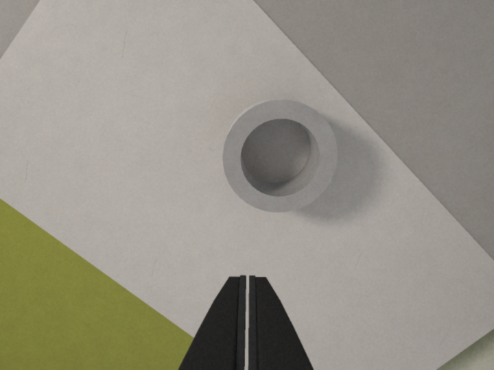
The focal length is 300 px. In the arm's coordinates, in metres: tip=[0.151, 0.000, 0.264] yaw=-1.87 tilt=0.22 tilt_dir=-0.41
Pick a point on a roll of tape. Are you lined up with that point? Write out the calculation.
Roll of tape: at (302, 181)
Where the gripper would land: (243, 155)
Offset right in the image ≈ 0.061 m
Offset up in the image ≈ -0.022 m
Image right, in the arm's axes = (cos(yaw), sin(yaw)) = (cos(-1.87), sin(-1.87)) = (-0.295, -0.956)
Image up, in the arm's axes = (-sin(yaw), cos(yaw)) = (0.956, -0.295)
Move = offset right × image right + offset up × image up = 0.061 × (-0.295, -0.956) + (-0.022) × (0.956, -0.295) = (-0.039, -0.052) m
Goal = tip + move = (0.151, 0.000) + (-0.039, -0.052) = (0.112, -0.052) m
Length of the move = √((-0.039)² + (-0.052)²) = 0.065 m
Lined up (within 0.02 m)? 0.065 ≥ 0.02, so no
